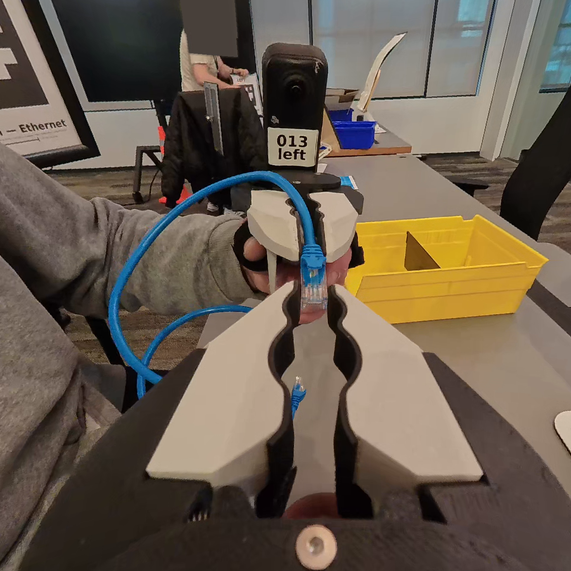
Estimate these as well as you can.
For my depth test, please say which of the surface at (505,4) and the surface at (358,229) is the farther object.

surface at (505,4)

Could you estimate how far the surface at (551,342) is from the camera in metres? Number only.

0.45

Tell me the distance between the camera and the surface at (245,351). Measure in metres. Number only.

0.09

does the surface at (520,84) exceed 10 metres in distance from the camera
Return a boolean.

False

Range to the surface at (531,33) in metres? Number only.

4.04

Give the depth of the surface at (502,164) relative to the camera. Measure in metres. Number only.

4.44

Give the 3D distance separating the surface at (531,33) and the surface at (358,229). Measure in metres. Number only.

5.23

